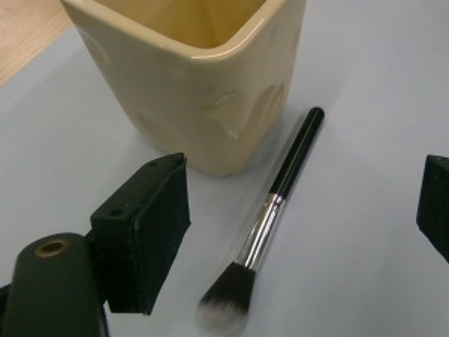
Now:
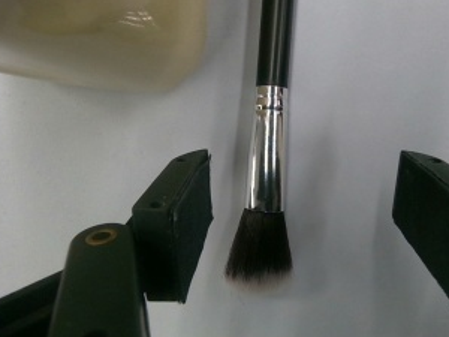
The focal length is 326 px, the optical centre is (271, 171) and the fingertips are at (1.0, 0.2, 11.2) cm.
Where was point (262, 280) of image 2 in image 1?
[225, 309]
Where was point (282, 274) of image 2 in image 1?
[241, 314]
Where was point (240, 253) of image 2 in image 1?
[216, 287]
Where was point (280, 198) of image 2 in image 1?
[258, 262]
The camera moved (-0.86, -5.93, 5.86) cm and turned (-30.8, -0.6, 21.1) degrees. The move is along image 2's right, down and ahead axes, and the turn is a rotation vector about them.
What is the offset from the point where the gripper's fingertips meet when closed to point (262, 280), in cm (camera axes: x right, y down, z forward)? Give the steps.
In image 1: (225, 309)
Lens distortion: small
Corrected for the turn = (225, 309) rotated by (30.8, 0.6, -21.1) degrees = (250, 136)
Shift in y = 136 − 280 = -144 px
Pixels from centre = 136 − 171 = -35 px
Depth = (focal length × move down − pixels from centre × move ahead) ÷ shift = (326 × (-5.93) − (-35) × 5.86) ÷ (-144) = (-1933.18 − (-205.1)) ÷ (-144) = -1728.08 ÷ (-144) = 12.0 cm
Right of the camera = (x − centre x) × depth ÷ focal length = (262 − 271) × 12.0 ÷ 326 = -0.3 cm
Down from the camera = (y − centre y) × depth ÷ focal length = (280 − 171) × 12.0 ÷ 326 = 4.0 cm
From the fingertips = (right, down, depth) − fingertips = (-0.3, 4.0, 12.0) − (1.0, 0.2, 11.2) = (-1.3, 3.8, 0.8) cm
If I closed now, would that point be between the fingertips? no
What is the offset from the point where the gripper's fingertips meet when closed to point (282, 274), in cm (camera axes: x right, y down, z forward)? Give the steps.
In image 1: (241, 314)
Lens distortion: small
Corrected for the turn = (241, 314) rotated by (30.8, 0.6, -21.1) degrees = (265, 134)
Shift in y = 134 − 274 = -140 px
Pixels from centre = 134 − 171 = -37 px
Depth = (focal length × move down − pixels from centre × move ahead) ÷ shift = (326 × (-5.93) − (-37) × 5.86) ÷ (-140) = (-1933.18 − (-216.82)) ÷ (-140) = -1716.36 ÷ (-140) = 12.3 cm
Right of the camera = (x − centre x) × depth ÷ focal length = (282 − 271) × 12.3 ÷ 326 = 0.4 cm
Down from the camera = (y − centre y) × depth ÷ focal length = (274 − 171) × 12.3 ÷ 326 = 3.9 cm
From the fingertips = (right, down, depth) − fingertips = (0.4, 3.9, 12.3) − (1.0, 0.2, 11.2) = (-0.6, 3.7, 1.1) cm
If I closed now, would that point be between the fingertips? no
